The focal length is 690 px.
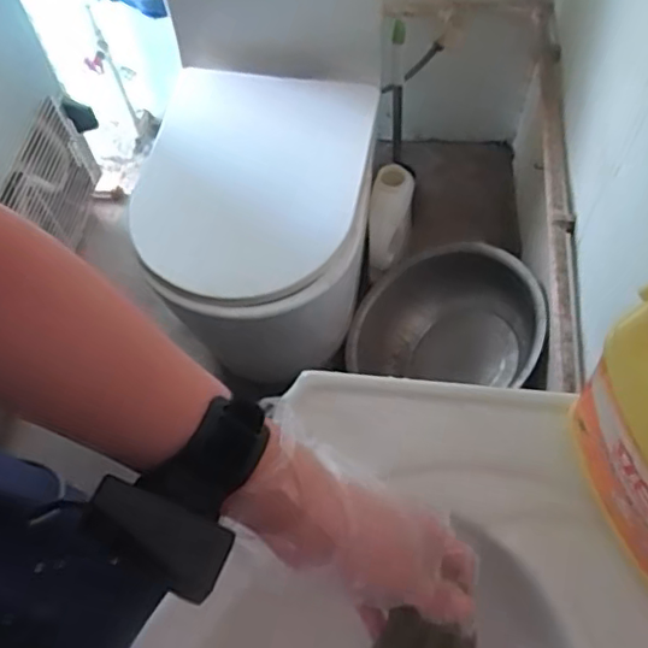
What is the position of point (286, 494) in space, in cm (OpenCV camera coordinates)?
(-1.8, 8.3, 34.5)

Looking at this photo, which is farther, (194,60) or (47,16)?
(47,16)

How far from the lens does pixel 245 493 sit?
0.346 meters

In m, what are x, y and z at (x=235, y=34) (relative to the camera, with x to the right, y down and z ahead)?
(-0.174, -0.571, 1.328)

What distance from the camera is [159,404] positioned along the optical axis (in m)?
0.330

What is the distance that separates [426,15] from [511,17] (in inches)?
7.10

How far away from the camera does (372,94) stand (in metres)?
1.149

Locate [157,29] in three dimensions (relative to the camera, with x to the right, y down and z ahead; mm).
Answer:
(-344, -607, 1392)

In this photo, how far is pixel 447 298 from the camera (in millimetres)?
1385

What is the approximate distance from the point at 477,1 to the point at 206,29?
1.738ft

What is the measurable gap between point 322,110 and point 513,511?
82.8 cm

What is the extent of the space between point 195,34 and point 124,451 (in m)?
1.080

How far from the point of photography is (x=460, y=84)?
1.551 m

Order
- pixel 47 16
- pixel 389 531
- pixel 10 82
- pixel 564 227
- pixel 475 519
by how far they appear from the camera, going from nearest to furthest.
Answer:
pixel 389 531 < pixel 475 519 < pixel 564 227 < pixel 10 82 < pixel 47 16

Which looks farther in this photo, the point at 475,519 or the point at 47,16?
the point at 47,16

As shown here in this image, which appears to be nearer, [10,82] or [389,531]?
[389,531]

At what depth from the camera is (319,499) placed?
0.354 m

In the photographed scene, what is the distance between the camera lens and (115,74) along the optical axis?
5.135 feet

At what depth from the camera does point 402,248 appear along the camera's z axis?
4.568 feet

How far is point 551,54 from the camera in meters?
1.224

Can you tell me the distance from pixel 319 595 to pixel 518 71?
1276 millimetres

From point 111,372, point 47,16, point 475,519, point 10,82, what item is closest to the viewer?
point 111,372

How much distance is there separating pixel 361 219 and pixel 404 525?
829 mm
